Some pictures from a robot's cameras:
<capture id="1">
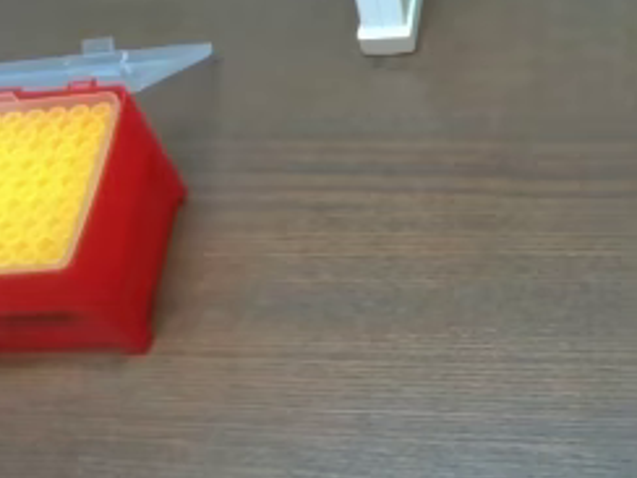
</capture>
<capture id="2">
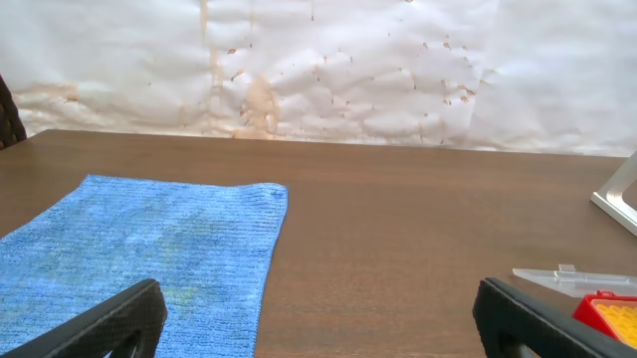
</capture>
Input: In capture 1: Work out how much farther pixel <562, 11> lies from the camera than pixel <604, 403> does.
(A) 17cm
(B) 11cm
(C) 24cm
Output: (B) 11cm
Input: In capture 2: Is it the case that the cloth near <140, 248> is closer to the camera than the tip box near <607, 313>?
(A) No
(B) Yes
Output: (A) No
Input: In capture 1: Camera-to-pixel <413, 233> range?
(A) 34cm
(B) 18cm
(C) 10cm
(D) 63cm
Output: (A) 34cm
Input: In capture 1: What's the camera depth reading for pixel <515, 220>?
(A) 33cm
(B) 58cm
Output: (A) 33cm
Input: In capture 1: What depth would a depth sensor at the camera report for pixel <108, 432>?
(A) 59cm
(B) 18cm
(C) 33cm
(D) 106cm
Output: (C) 33cm
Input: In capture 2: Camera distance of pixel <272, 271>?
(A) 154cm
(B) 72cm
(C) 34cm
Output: (C) 34cm
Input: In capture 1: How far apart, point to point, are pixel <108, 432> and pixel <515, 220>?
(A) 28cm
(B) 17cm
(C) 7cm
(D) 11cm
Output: (B) 17cm
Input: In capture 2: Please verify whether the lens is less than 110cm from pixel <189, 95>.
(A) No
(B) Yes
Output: (B) Yes
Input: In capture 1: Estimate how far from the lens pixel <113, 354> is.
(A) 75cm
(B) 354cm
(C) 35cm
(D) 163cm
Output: (C) 35cm
